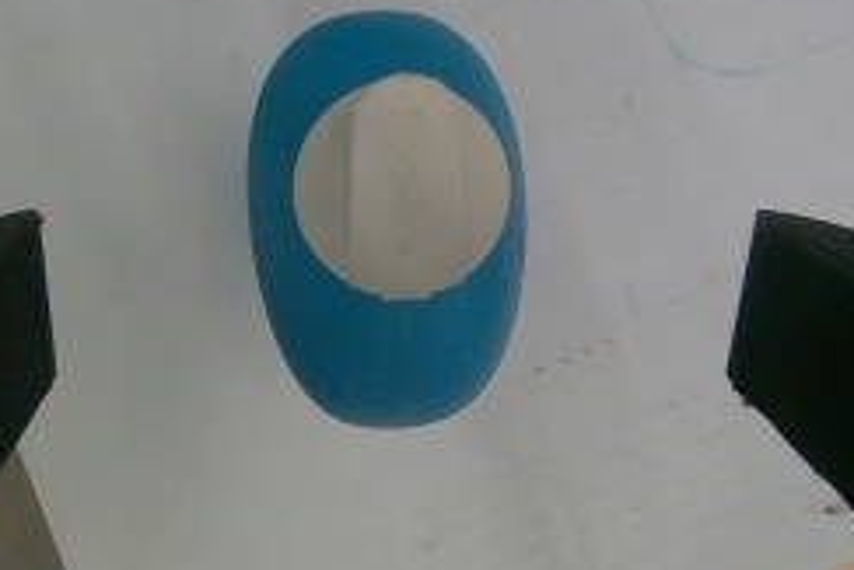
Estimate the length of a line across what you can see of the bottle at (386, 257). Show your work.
Physical size ≈ 8.0 cm
Opposite edges: (386, 12), (386, 424)
Apparent size = 424 − 12 = 412 px
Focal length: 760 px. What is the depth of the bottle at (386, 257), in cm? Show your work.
Depth = focal length × physical size / apparent size = 760 × 8.0 / 412 = 14.8 cm
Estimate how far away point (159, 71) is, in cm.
30.5
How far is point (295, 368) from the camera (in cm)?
15.1
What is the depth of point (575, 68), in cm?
30.2
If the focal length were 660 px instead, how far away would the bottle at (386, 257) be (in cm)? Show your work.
Depth = focal length × physical size / apparent size = 660 × 8.0 / 412 = 12.8 cm
